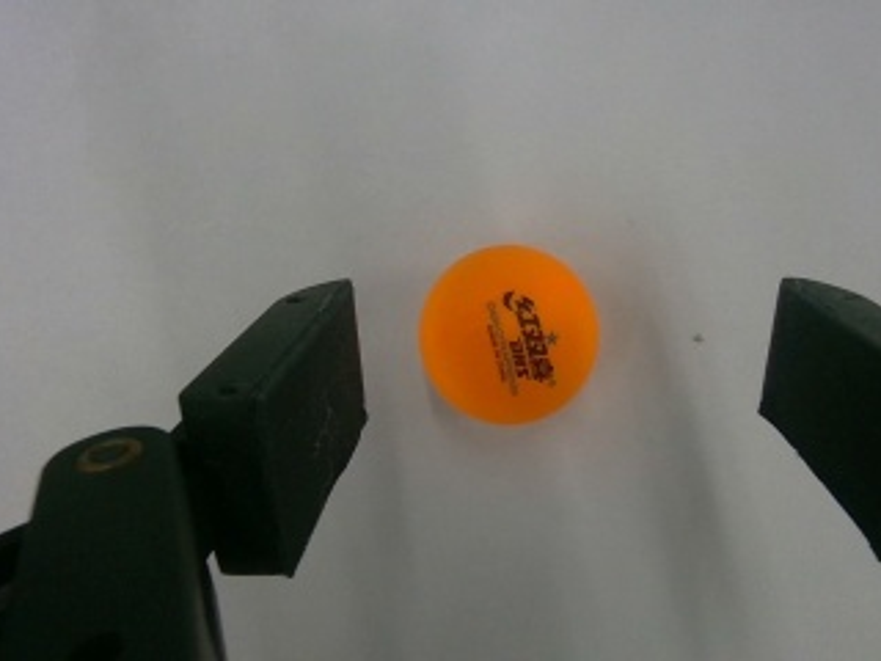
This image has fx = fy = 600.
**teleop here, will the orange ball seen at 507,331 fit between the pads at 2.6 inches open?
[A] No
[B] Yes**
[B]

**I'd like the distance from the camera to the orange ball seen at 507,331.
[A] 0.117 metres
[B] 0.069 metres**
[A]

